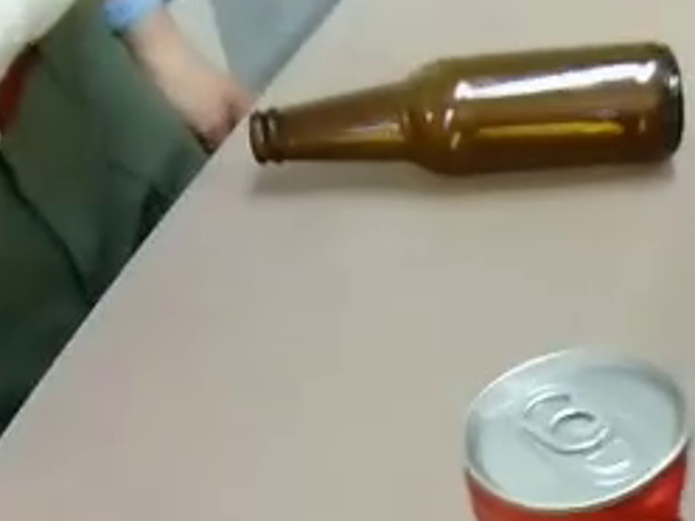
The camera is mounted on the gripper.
### Depth-wise, which is further back, the red can or the brown bottle?
brown bottle

### How far would I have to move to get from the red can located at (573, 435) to the brown bottle located at (587, 105) in a straight line, in millimeters? Roughly is fine.
253

### Estimate the actual length of the brown bottle. [millimeters] Roughly is fine.
195

